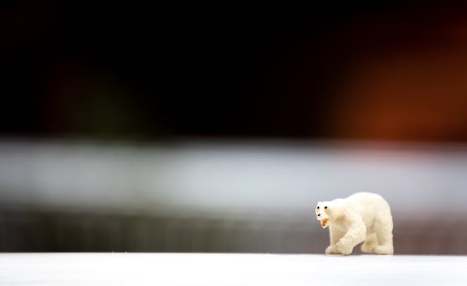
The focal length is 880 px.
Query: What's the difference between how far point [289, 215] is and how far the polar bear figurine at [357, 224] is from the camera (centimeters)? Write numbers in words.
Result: Eighteen centimetres
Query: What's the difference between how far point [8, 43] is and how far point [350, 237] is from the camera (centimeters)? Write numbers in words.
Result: Nineteen centimetres
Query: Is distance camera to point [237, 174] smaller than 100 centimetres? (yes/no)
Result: Yes
